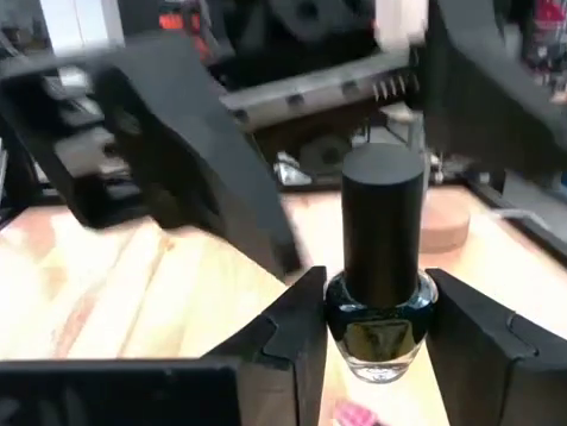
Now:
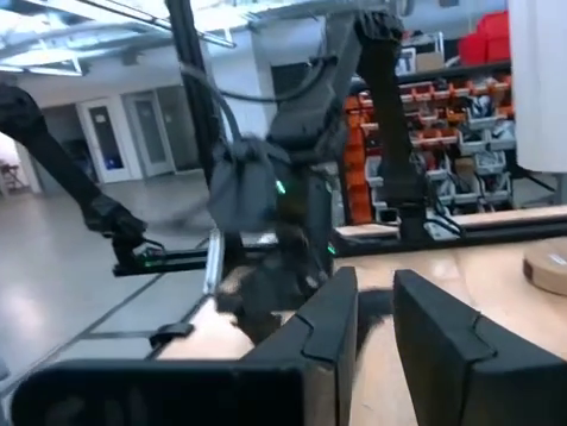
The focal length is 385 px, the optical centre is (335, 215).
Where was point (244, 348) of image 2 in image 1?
[14, 319]
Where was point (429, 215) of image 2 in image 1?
[281, 157]
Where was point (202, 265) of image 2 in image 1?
out of view
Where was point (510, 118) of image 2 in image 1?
hidden
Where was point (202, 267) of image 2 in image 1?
out of view
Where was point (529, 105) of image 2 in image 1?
[391, 38]
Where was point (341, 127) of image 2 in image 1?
moved
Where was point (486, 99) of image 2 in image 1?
hidden
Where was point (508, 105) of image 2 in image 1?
hidden
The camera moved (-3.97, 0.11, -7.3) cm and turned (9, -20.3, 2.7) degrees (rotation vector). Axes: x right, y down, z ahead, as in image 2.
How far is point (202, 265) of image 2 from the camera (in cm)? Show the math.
Same point in image 1: out of view, so can't triangulate
Estimated depth: about 78.9 cm
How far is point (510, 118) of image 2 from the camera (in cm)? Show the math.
Same point in image 1: hidden, so can't triangulate
Estimated depth: about 212.6 cm
